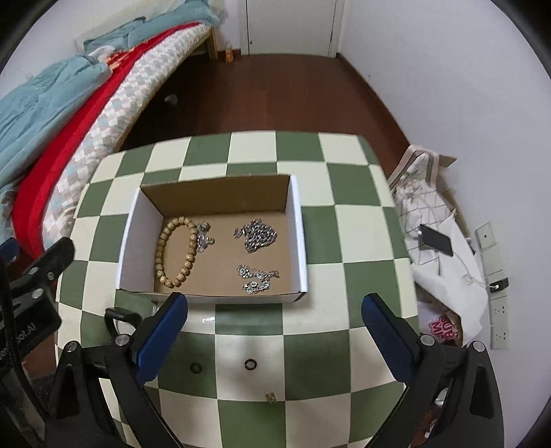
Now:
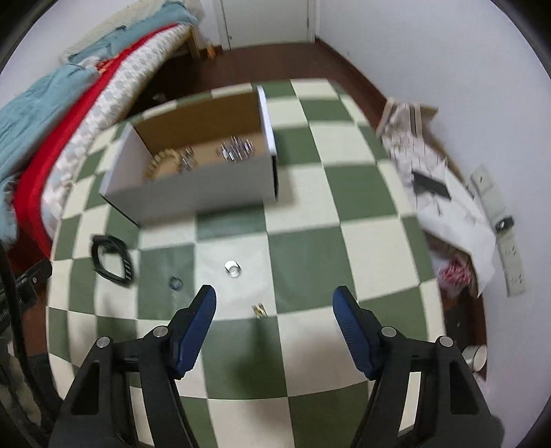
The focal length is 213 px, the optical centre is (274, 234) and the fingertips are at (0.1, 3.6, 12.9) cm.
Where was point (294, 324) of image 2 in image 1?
[299, 409]
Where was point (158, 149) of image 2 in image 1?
[171, 214]
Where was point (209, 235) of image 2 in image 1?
[228, 326]
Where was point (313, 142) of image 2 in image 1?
[337, 230]
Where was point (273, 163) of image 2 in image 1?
[302, 294]
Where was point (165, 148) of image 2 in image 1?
[179, 214]
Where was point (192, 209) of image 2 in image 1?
[212, 302]
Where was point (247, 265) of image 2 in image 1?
[263, 361]
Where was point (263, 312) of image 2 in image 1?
[273, 398]
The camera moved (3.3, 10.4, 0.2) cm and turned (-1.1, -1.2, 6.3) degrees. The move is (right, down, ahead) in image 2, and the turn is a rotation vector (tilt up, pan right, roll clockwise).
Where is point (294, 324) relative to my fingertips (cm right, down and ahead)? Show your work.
Match in image 1: (299, 409)
Lens distortion: too large to triangulate
Estimated depth ≈ 17.7 cm
Right of the camera ≈ 1.8 cm
Down from the camera ≈ 8.0 cm
Offset = (right, down, depth) − fingertips = (1.8, 8.0, 17.7) − (0.1, 3.6, 12.9) = (1.7, 4.4, 4.8) cm
Would the fingertips close on that exact spot? no
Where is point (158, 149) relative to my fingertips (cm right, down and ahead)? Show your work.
Match in image 1: (171, 214)
Lens distortion: too large to triangulate
Estimated depth ≈ 25.9 cm
Right of the camera ≈ -16.8 cm
Down from the camera ≈ -12.4 cm
Offset = (right, down, depth) − fingertips = (-16.8, -12.4, 25.9) − (0.1, 3.6, 12.9) = (-16.9, -16.0, 13.0) cm
Would the fingertips close on that exact spot? no
